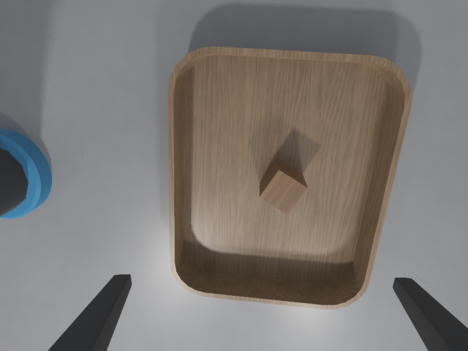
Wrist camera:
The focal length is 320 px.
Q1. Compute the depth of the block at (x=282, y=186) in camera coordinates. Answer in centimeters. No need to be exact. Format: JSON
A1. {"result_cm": 26}

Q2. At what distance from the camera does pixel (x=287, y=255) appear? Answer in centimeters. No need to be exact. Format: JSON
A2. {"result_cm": 32}

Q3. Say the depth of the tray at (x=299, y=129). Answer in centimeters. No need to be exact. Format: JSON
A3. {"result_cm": 28}

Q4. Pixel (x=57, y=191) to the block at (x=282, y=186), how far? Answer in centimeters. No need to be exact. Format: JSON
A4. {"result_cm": 23}

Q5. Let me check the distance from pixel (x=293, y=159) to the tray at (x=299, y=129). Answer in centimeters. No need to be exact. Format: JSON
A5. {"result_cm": 3}

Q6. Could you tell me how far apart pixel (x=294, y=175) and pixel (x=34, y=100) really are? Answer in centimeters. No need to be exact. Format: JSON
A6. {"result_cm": 25}

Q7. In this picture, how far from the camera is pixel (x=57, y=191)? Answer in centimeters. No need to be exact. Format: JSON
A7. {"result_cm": 33}

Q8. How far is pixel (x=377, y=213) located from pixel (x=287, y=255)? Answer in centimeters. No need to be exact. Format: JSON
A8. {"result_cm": 10}

